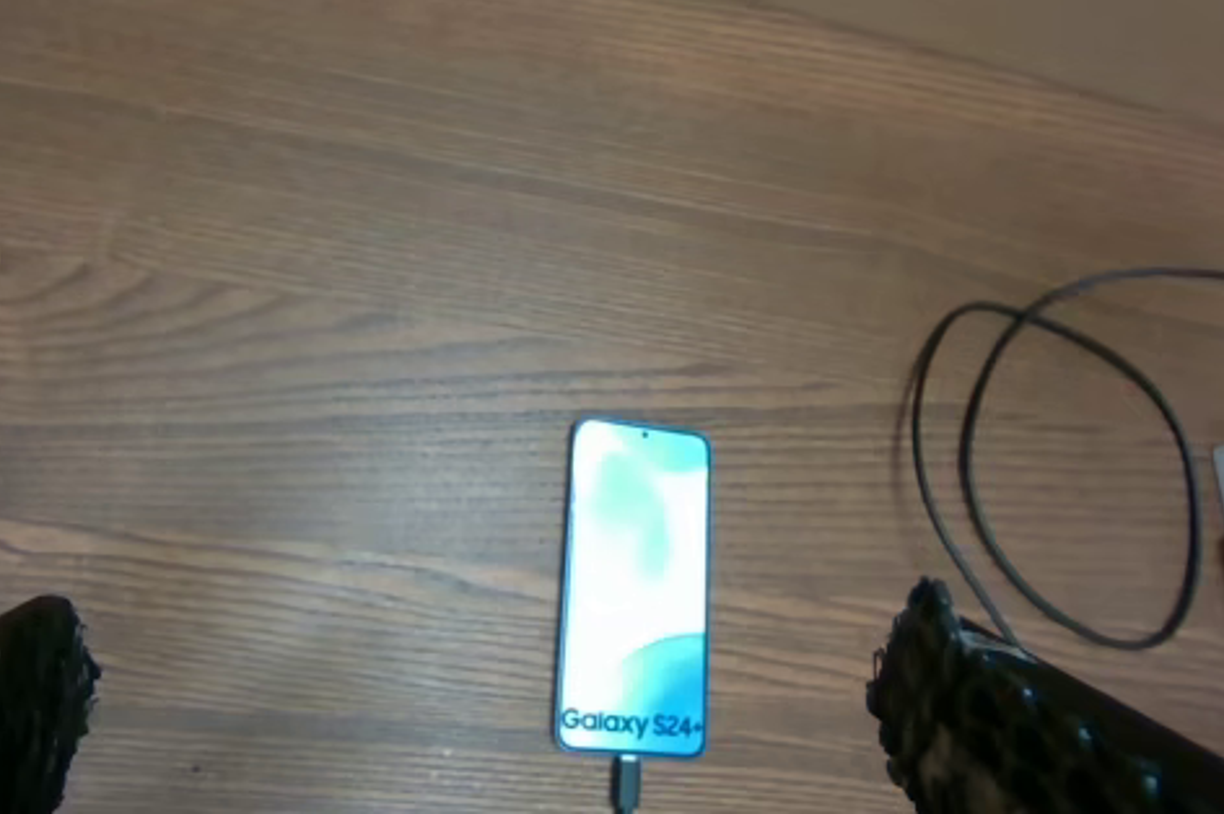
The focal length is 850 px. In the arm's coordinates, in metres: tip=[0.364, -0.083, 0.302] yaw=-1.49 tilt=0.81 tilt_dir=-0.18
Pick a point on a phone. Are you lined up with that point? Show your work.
Phone: pixel (634, 667)
Going straight down, the gripper lands at: (310, 631)
Gap right in the image ~ 0.154 m
Gap up in the image ~ -0.015 m
Image right, in the arm's axes = (cos(yaw), sin(yaw)) = (cos(-1.49), sin(-1.49)) = (0.081, -0.997)
Image up, in the arm's axes = (-sin(yaw), cos(yaw)) = (0.997, 0.081)
Move = gap right * image right + gap up * image up = 0.154 * (0.081, -0.997) + (-0.015) * (0.997, 0.081) = (-0.002, -0.155) m
Target = tip + move = (0.364, -0.083) + (-0.002, -0.155) = (0.362, -0.238) m
Distance to move = sqrt((-0.002)**2 + (-0.155)**2) = 0.155 m
Lined up (within 0.02 m)? 0.155 >= 0.02, so no
